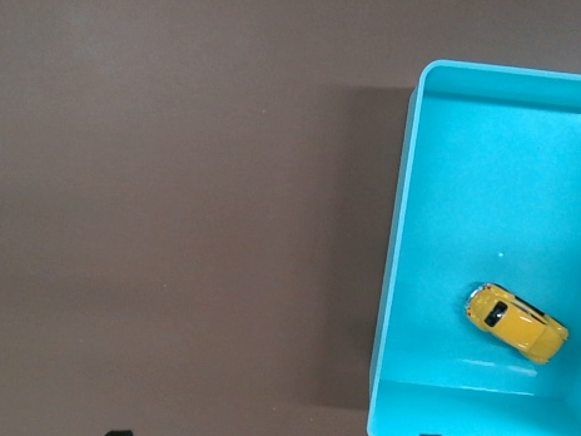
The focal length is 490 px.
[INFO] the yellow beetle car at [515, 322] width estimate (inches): 2
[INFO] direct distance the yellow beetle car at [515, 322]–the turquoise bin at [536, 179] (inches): 6
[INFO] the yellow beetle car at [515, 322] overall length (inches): 4
